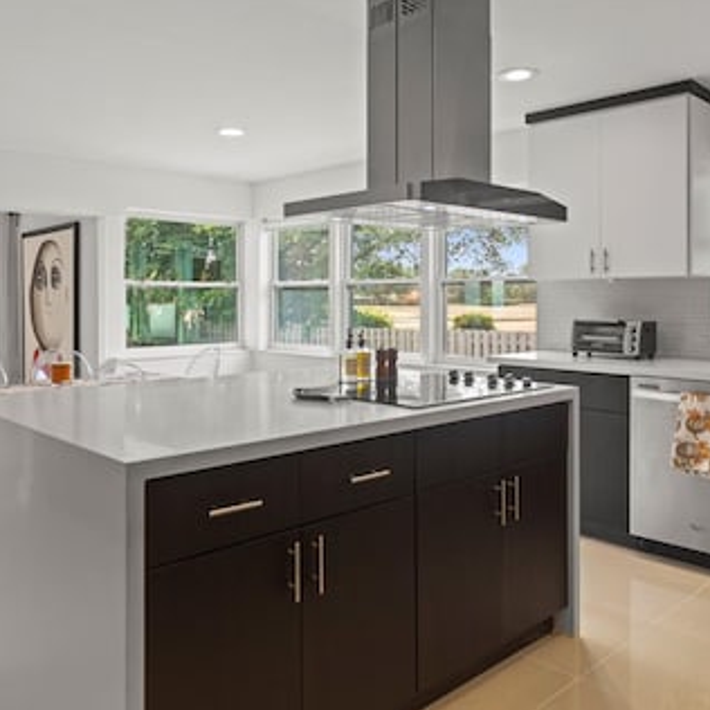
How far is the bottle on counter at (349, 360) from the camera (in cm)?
299.7
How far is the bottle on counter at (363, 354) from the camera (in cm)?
298.4
